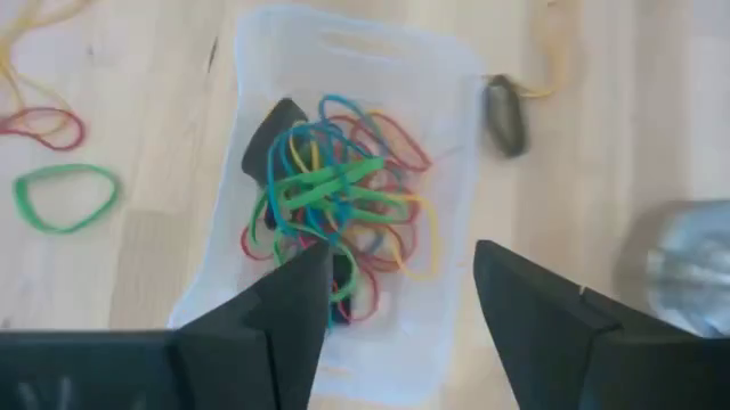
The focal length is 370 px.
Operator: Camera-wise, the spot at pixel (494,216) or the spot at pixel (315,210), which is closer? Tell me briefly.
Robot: Closer: the spot at pixel (315,210)
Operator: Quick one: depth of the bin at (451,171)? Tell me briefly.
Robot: Around 28.0 centimeters.
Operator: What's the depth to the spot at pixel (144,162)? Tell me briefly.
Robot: 26.4 centimeters.
